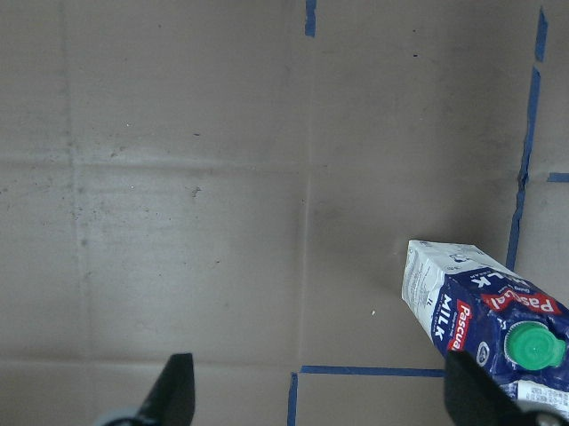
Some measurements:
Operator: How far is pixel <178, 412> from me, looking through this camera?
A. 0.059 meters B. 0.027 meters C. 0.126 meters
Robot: C
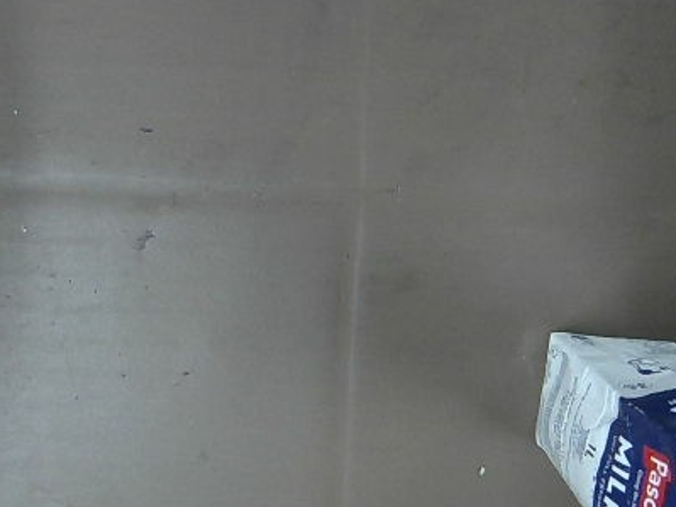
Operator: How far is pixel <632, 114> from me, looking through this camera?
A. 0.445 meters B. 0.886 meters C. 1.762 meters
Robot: A
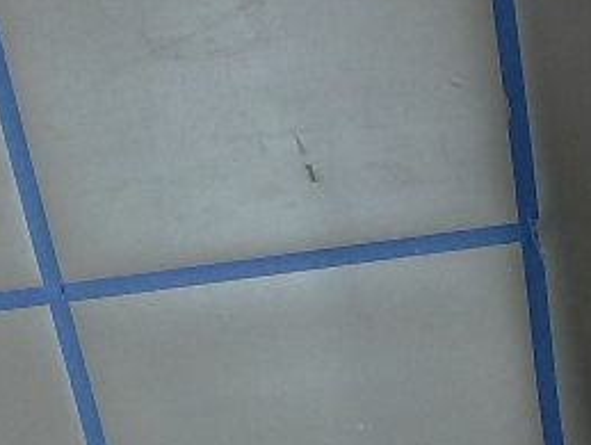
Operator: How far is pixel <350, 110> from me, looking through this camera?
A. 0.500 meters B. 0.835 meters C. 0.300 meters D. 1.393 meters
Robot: A
